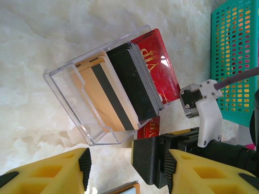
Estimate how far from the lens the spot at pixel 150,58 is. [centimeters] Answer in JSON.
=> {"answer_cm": 18.9}
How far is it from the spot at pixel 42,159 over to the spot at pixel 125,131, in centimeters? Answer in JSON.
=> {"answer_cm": 11.6}
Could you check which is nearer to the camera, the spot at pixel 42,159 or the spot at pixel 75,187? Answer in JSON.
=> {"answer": "spot at pixel 75,187"}
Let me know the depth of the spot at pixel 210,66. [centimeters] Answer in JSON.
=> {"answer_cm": 42.2}
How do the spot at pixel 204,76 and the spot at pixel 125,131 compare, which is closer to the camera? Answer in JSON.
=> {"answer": "spot at pixel 125,131"}
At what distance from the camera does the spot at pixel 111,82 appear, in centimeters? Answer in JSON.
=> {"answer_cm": 16.6}
